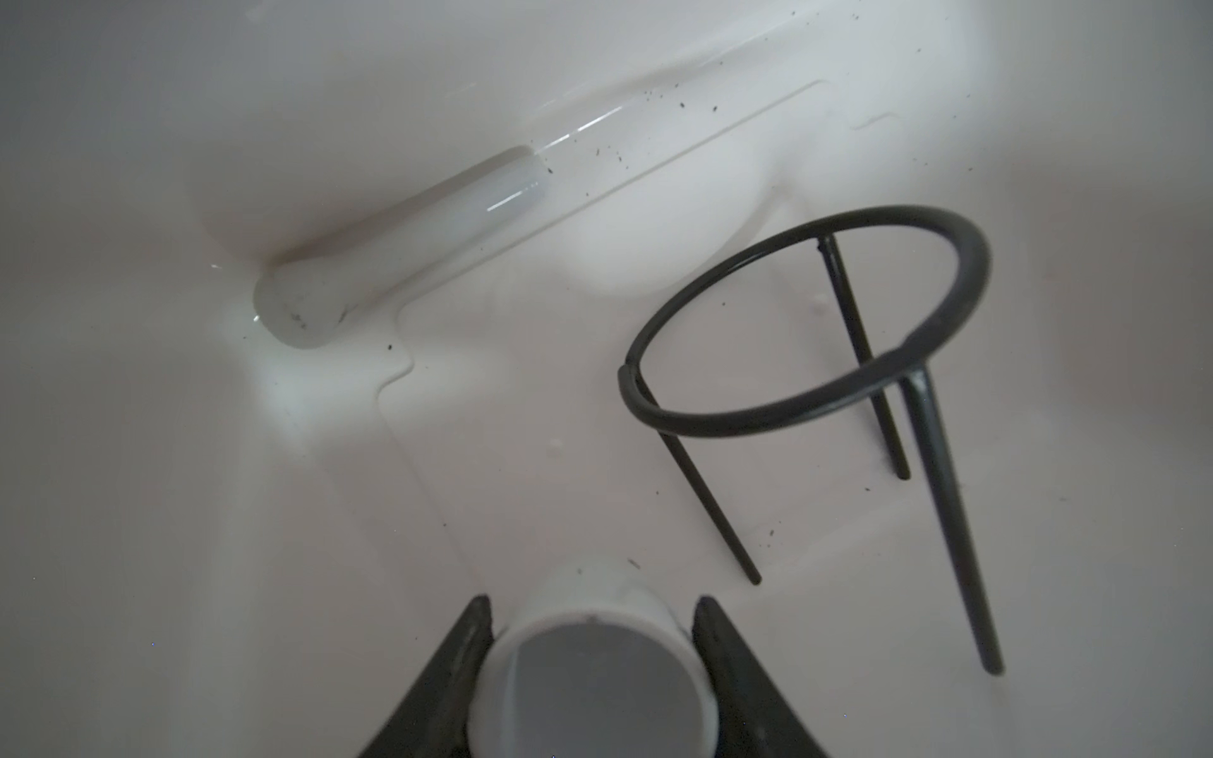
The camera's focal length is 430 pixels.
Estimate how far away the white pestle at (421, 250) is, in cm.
13.4
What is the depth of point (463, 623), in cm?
8.5
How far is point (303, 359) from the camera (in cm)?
14.4
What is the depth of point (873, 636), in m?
0.20
